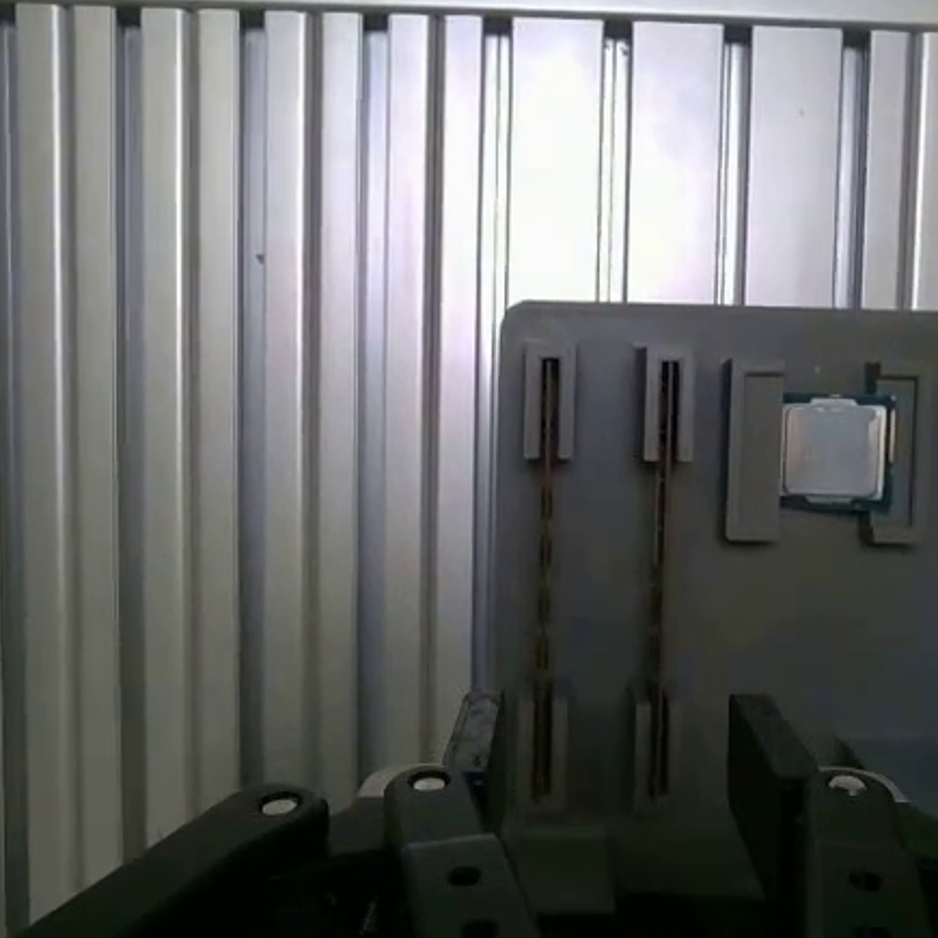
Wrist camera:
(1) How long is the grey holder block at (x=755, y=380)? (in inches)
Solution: around 2.2 in
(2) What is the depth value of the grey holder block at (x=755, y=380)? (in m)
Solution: The grey holder block at (x=755, y=380) sits about 0.267 m away.
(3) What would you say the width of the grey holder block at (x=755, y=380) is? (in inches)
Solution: I'd estimate 0.7 in.
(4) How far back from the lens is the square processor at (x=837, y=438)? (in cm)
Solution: It's roughly 26.8 cm from the lens.
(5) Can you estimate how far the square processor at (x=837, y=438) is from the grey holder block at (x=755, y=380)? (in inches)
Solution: It comes to 1.3 in.
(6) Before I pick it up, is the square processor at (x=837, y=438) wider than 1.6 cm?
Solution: yes
